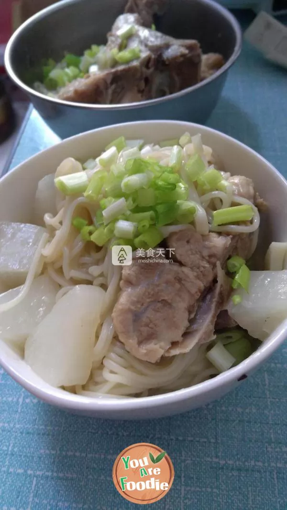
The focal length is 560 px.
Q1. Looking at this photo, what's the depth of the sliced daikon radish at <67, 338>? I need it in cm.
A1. 26.8 centimetres

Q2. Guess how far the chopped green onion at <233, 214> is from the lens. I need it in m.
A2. 0.288 metres

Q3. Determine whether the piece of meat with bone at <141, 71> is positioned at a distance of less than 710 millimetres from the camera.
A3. yes

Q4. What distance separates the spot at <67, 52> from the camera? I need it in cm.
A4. 48.2 centimetres

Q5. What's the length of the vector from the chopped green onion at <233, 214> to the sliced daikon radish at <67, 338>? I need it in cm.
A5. 10.4 centimetres

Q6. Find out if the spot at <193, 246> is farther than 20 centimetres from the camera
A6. yes

